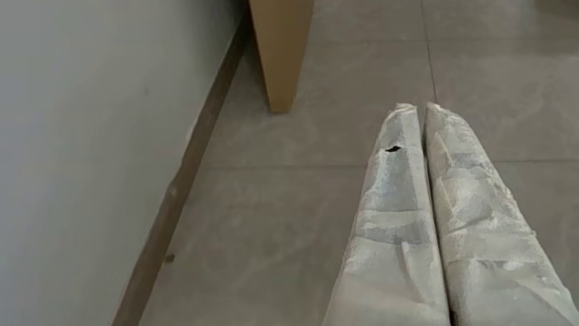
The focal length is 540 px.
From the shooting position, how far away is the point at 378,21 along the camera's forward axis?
6.063 ft

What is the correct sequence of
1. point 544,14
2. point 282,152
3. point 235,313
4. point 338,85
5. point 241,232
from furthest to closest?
point 544,14
point 338,85
point 282,152
point 241,232
point 235,313

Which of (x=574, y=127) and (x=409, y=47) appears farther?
(x=409, y=47)

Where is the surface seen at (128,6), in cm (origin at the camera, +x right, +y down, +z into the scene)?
(-28.6, -28.6, 103.8)

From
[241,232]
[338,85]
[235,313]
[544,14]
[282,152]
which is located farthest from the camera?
[544,14]

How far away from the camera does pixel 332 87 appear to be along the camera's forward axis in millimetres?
1562

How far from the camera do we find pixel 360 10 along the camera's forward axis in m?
1.933

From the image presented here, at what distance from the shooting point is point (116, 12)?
994 mm

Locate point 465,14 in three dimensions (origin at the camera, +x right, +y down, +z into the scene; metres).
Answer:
(0.616, -0.520, 1.826)

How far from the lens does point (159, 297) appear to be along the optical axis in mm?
1074

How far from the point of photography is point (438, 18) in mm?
1824

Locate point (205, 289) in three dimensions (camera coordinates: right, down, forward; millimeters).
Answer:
(-153, 239, 1070)

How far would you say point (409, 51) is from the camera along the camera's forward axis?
1674 millimetres

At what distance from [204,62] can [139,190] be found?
505 millimetres

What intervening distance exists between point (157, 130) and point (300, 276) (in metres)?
0.415

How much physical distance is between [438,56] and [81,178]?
1133 mm

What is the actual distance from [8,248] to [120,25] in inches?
17.94

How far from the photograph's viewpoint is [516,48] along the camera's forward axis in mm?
1610

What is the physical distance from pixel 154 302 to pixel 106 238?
192mm

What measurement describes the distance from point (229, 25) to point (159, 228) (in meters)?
0.793

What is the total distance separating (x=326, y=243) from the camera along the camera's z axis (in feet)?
3.667

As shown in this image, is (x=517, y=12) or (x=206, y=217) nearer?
(x=206, y=217)
